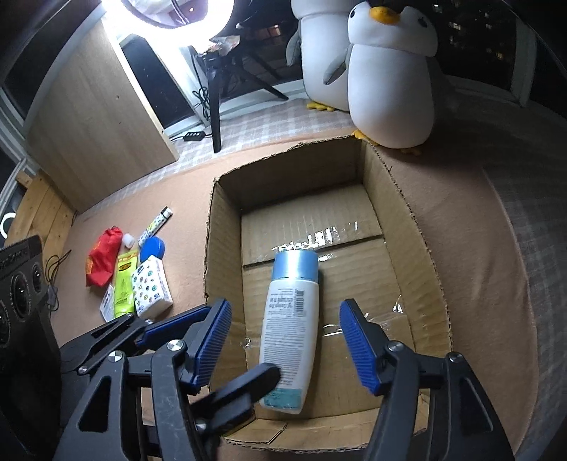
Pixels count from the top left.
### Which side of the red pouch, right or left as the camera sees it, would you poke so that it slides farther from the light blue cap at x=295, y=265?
Right

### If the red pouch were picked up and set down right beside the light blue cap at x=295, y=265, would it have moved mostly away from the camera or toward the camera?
Toward the camera

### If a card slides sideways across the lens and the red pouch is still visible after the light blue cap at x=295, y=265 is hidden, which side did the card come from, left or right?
Right

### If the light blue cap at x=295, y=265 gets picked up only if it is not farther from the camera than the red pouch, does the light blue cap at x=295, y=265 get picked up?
Yes

